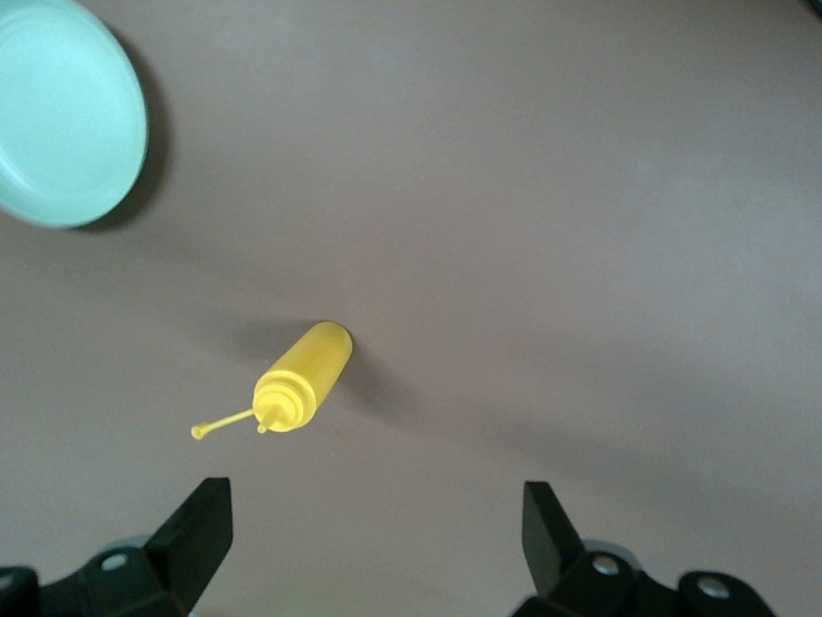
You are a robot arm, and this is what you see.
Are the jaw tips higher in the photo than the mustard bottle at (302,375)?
no
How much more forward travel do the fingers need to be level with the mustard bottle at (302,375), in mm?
200 millimeters
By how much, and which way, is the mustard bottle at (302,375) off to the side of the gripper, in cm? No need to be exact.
left 7 centimeters
